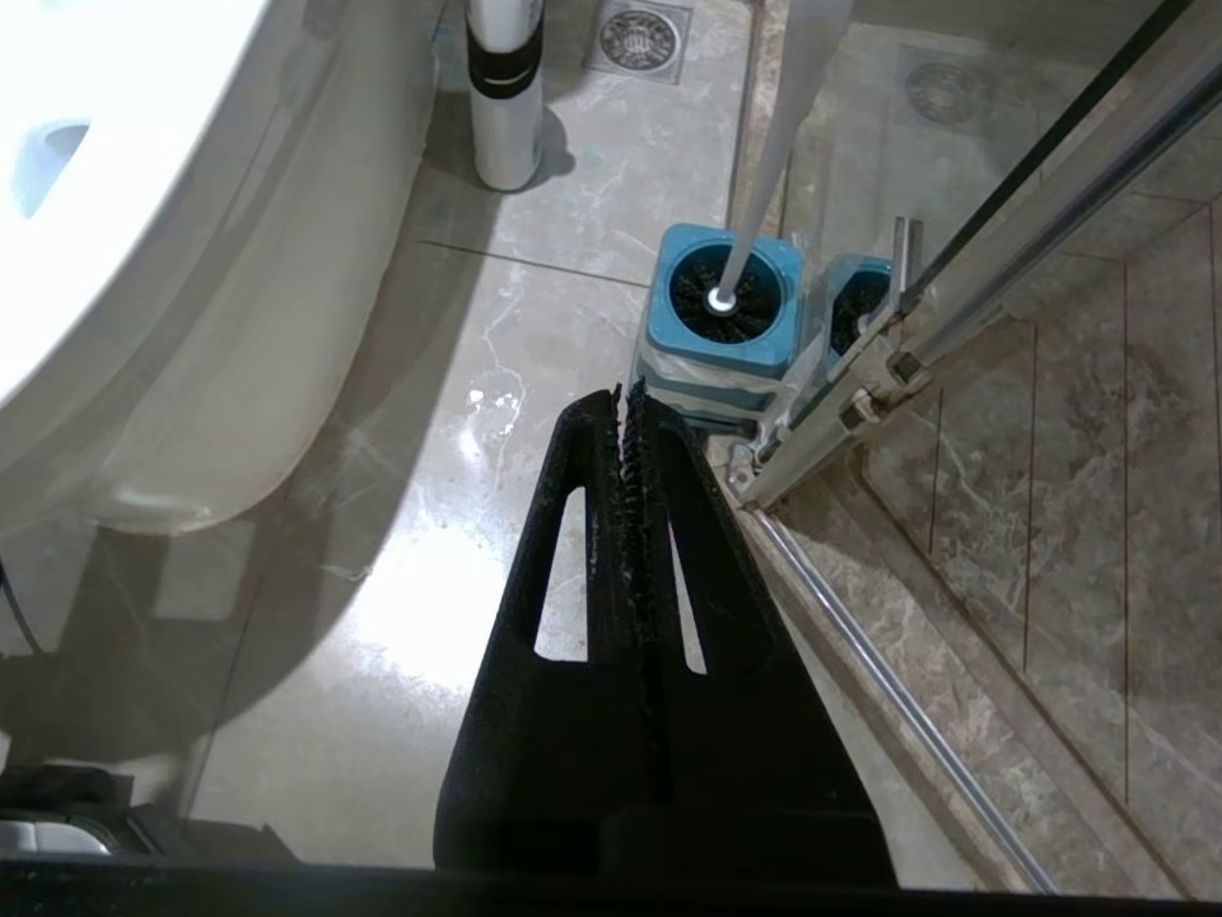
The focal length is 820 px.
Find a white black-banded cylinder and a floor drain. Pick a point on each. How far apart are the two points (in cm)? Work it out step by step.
White black-banded cylinder: at (508, 161), depth: about 74.6 cm
Floor drain: at (943, 87), depth: about 81.6 cm
Difference across the image: about 44.9 cm
Depth difference = 81.6 - 74.6 = 7.0 cm
Straight-line distance = sqrt(difference across the image^2 + depth difference^2) = sqrt(44.9^2 + 7.0^2) = 45.4 cm
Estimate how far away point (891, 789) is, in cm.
63.4
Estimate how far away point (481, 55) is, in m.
0.629
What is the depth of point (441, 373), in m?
0.732
